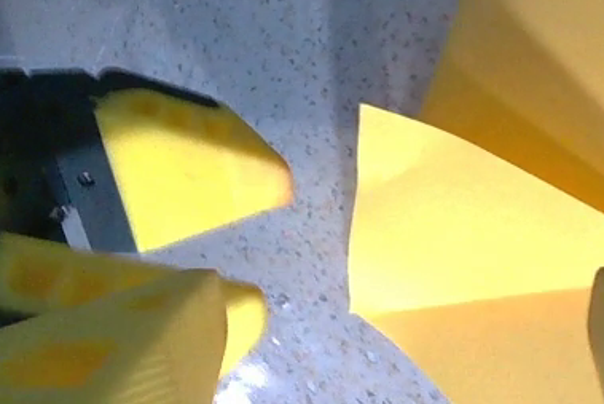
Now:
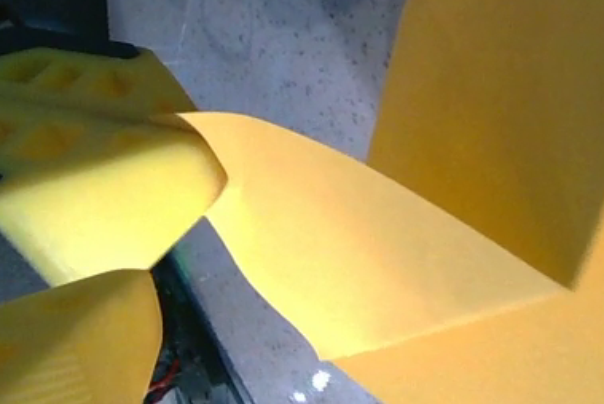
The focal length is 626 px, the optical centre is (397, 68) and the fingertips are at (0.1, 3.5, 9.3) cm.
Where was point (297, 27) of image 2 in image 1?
[251, 66]
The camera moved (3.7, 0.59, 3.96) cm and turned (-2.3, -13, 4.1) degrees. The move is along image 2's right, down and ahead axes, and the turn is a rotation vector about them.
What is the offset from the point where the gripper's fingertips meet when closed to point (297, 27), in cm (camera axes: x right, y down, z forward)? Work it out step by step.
Match in image 1: (251, 66)
Lens distortion: small
Without the rotation = (251, 66) rotated by (2.3, 13, -4.1) degrees = (395, 46)
Shift in x = 395 - 297 = 98 px
Pixels from centre = 395 - 397 = -2 px
Depth = (focal length * move right - pixels from centre * move ahead) / shift = (626 * 3.7 - (-2) * 3.96) / 98 = (2316.2 - (-7.92)) / 98 = 2324.12 / 98 = 23.7 cm
Right of the camera = (x - centre x) * depth / focal length = (297 - 397) * 23.7 / 626 = -3.8 cm
Down from the camera = (y - centre y) * depth / focal length = (27 - 68) * 23.7 / 626 = -1.6 cm
From the fingertips = (right, down, depth) - fingertips = (-3.8, -1.6, 23.7) - (0.1, 3.5, 9.3) = (-3.9, -5.1, 14.4) cm
Between the fingers? no
